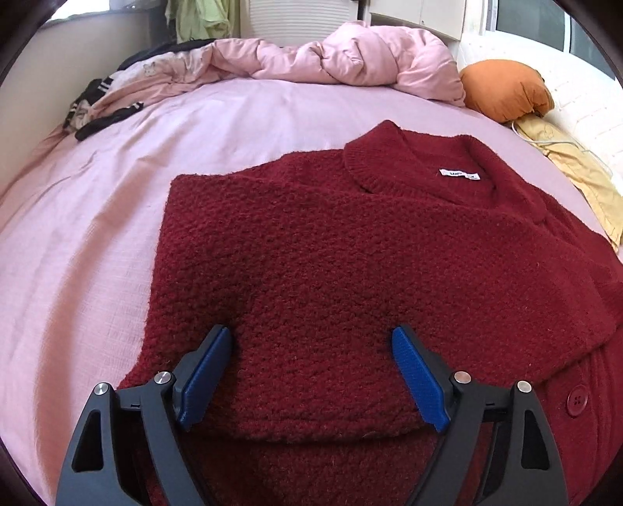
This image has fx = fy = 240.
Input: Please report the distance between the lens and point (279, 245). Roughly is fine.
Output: The camera is separated from point (279, 245) by 5 inches.
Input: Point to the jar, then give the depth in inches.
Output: I can't answer that: there isn't a jar in the photo.
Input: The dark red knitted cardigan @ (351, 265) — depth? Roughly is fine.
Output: The range from the camera to the dark red knitted cardigan @ (351, 265) is 5 inches.
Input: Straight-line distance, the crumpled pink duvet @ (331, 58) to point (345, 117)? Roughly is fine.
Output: The segment joining the crumpled pink duvet @ (331, 58) and point (345, 117) has a length of 14 inches.
